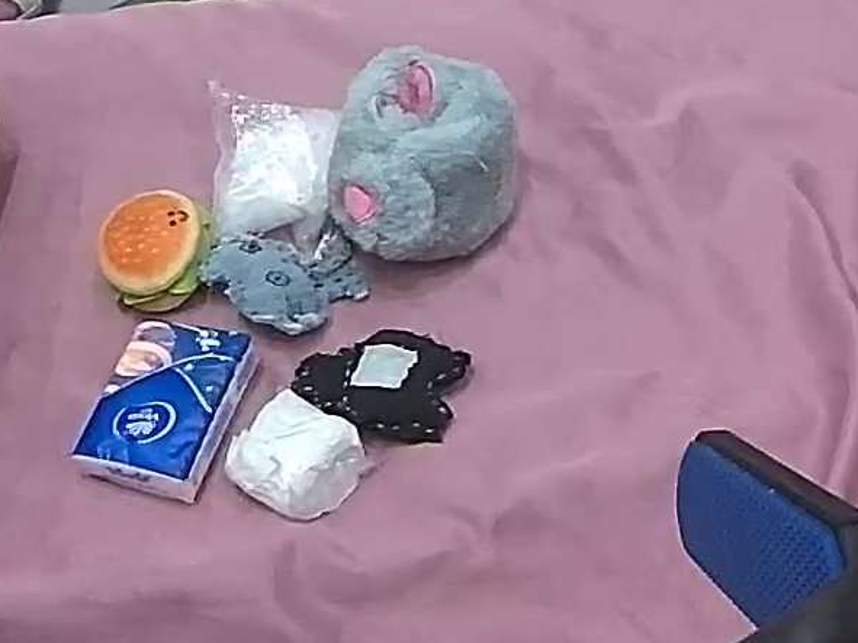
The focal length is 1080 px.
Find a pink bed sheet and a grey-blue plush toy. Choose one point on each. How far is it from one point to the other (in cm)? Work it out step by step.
Pink bed sheet: at (783, 230), depth: about 44.5 cm
Grey-blue plush toy: at (427, 144), depth: about 44.0 cm
Offset in the image plane: about 16.3 cm
Depth offset = 44.5 - 44.0 = 0.5 cm
Total distance = sqrt(offset in the image plane^2 + depth offset^2) = sqrt(16.3^2 + 0.5^2) = 16.3 cm
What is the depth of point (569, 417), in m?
0.40
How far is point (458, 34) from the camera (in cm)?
57.1
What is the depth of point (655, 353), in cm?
41.8
